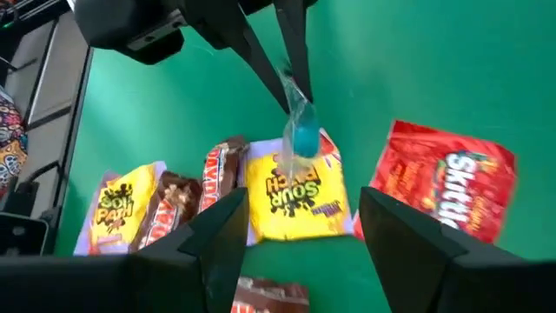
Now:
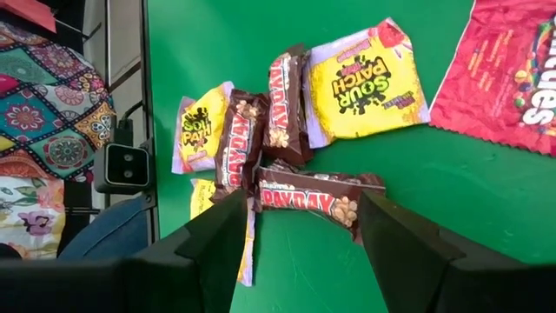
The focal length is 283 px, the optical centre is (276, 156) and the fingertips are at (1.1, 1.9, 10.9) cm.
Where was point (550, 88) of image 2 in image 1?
[447, 217]
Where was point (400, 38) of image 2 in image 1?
[331, 149]
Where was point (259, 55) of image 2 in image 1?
[198, 138]
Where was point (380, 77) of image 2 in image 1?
[311, 183]
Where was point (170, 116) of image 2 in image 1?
[88, 185]
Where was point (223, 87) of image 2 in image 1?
[154, 166]
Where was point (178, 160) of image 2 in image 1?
[85, 240]
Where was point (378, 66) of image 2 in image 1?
[310, 172]
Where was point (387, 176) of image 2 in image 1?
[311, 288]
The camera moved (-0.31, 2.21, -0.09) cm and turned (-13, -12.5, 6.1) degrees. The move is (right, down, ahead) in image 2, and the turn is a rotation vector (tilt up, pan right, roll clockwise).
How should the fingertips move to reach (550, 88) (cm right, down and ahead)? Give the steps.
In image 1: (447, 217)
Lens distortion: small
Without the rotation = (447, 217) rotated by (13, 12.5, -6.1) degrees = (545, 132)
Disparity in y = 132 - 88 = 44 px
Pixels from centre = 132 - 156 = -24 px
Depth = (focal length · move down - pixels from centre · move ahead) / disparity = (283 · 2.21 - (-24) · (-0.09)) / 44 = (625.43 - 2.16) / 44 = 623.27 / 44 = 14.2 cm
Right of the camera ≈ 13.9 cm
Down from the camera ≈ -3.4 cm
Offset = (right, down, depth) - fingertips = (13.9, -3.4, 14.2) - (1.1, 1.9, 10.9) = (12.8, -5.3, 3.3) cm
Would closing now pinch that exact spot? no
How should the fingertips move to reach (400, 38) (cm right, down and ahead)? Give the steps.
In image 1: (331, 149)
Lens distortion: small
Without the rotation = (331, 149) rotated by (13, 12.5, -6.1) degrees = (398, 70)
Disparity in y = 70 - 38 = 32 px
Pixels from centre = 70 - 156 = -86 px
Depth = (focal length · move down - pixels from centre · move ahead) / disparity = (283 · 2.21 - (-86) · (-0.09)) / 32 = (625.43 - 7.74) / 32 = 617.69 / 32 = 19.3 cm
Right of the camera ≈ 8.6 cm
Down from the camera ≈ -8.1 cm
Offset = (right, down, depth) - fingertips = (8.6, -8.1, 19.3) - (1.1, 1.9, 10.9) = (7.5, -10.0, 8.4) cm
Would closing now pinch that exact spot? no
